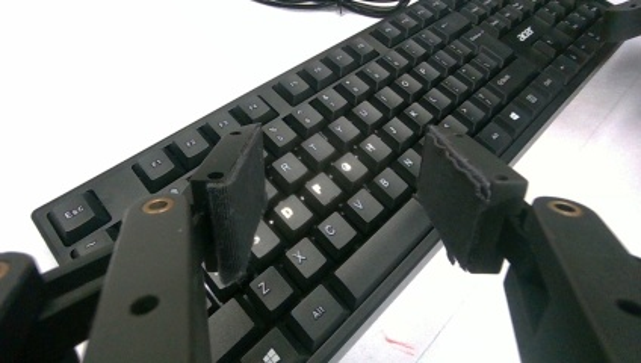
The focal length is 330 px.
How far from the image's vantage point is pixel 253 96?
0.588 ft

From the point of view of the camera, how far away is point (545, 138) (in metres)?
0.217

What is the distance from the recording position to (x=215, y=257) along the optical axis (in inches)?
3.35

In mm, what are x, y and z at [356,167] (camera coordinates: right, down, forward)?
(18, -7, 164)

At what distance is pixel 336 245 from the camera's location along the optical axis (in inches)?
5.62

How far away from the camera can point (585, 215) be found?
7.1 centimetres

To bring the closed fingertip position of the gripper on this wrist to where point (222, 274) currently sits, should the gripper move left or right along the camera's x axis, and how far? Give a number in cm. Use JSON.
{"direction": "left", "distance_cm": 3.1}

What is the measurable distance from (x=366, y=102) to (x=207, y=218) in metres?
0.130

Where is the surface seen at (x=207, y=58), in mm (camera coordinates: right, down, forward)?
(-77, -84, 222)

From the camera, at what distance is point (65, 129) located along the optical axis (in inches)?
7.07

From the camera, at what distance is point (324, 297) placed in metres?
0.133

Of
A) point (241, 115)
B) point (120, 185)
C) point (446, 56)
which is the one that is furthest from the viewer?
point (446, 56)

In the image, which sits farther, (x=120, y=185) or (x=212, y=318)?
(x=120, y=185)

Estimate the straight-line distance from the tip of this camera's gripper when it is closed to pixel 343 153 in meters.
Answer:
0.066

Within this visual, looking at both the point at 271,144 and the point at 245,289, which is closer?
the point at 245,289

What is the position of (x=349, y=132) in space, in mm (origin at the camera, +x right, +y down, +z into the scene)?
(15, -26, 174)

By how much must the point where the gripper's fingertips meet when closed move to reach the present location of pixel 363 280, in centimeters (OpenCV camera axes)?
(1.3, 4.6, 3.1)

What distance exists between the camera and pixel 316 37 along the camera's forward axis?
0.247 m

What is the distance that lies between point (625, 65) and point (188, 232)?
1.177 ft

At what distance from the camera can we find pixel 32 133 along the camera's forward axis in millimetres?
176

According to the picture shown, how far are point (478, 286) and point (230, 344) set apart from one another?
11.8 cm

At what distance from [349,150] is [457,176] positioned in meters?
0.089

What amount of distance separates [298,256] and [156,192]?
7.2 centimetres

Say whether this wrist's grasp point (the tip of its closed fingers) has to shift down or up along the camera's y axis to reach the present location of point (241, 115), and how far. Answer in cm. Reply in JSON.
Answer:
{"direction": "up", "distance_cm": 3.0}

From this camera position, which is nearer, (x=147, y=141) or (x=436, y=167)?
(x=436, y=167)

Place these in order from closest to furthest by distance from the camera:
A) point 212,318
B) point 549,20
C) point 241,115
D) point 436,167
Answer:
point 436,167
point 212,318
point 241,115
point 549,20

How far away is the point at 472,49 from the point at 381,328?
7.66 inches
